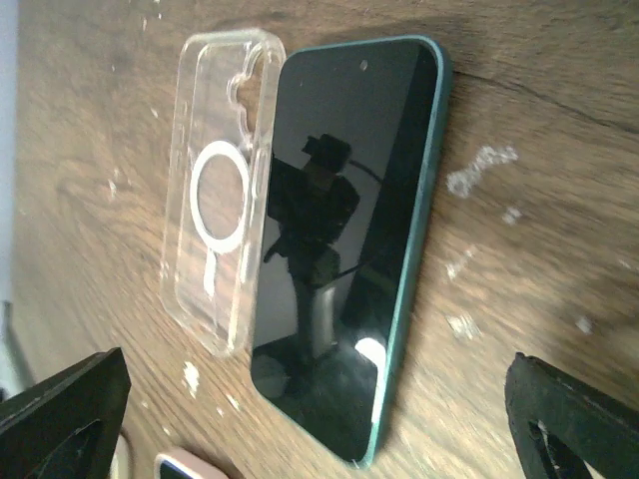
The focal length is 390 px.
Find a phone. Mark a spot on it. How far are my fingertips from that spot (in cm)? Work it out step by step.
Where the fingertips would meet: at (324, 380), depth ≈ 9.5 cm
Phone: at (360, 110), depth ≈ 12.7 cm
Forward = object depth - fingertip depth = 12.7 - 9.5 = 3.2 cm
Right of the fingertips ≈ 1.3 cm
Down from the fingertips ≈ -7.7 cm
Straight-line distance = √(forward² + right² + down²) = √(3.2² + 1.3² + (-7.7)²) = 8.4 cm
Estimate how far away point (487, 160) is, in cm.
11.1
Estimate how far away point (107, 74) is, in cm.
29.8
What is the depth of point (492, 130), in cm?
10.9
